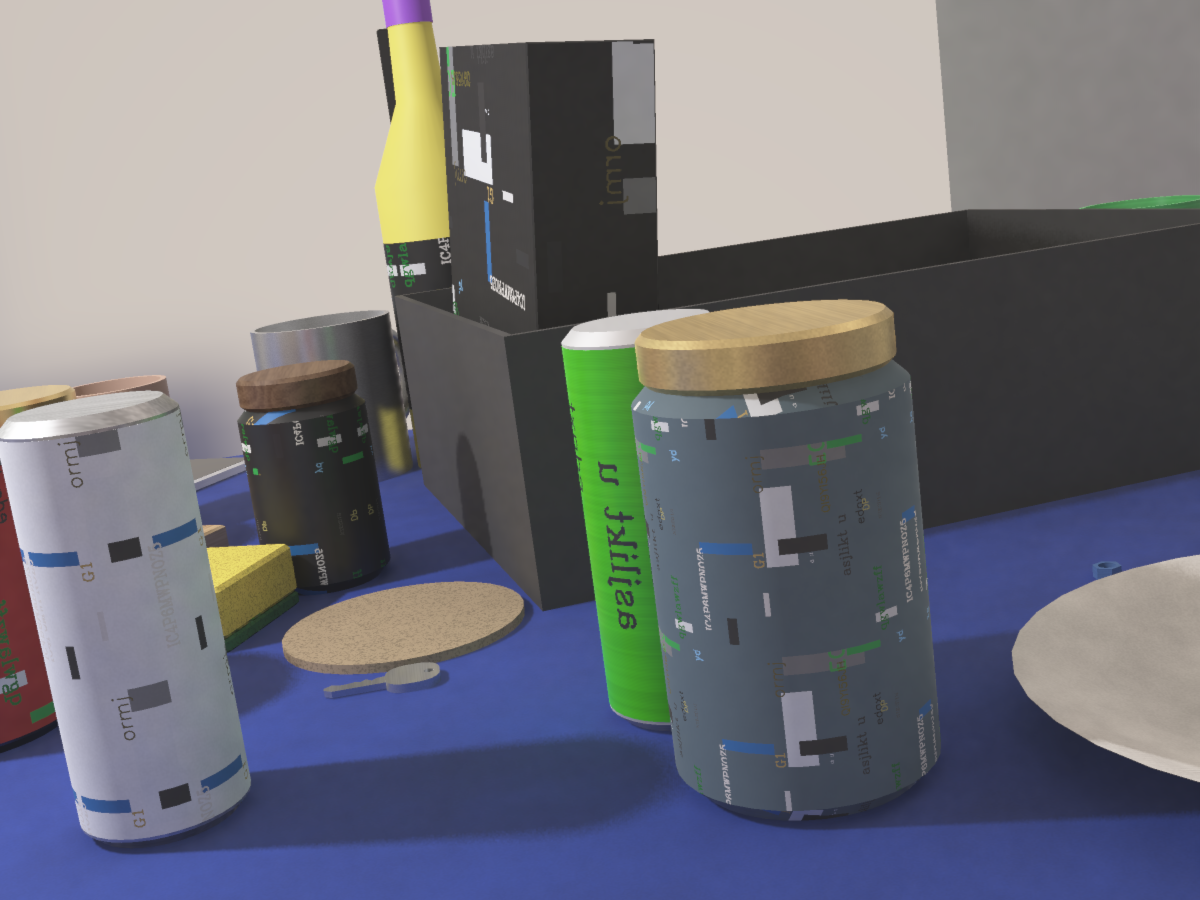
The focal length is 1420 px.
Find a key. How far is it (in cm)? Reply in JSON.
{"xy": [393, 681], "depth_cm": 53.9}
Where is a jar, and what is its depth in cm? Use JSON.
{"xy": [788, 556], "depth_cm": 37.4}
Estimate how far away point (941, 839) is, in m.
0.377
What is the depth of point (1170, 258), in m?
0.675
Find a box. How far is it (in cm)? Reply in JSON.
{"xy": [551, 181], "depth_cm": 64.6}
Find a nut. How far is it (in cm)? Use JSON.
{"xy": [1105, 569], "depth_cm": 55.7}
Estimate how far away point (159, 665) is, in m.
0.422
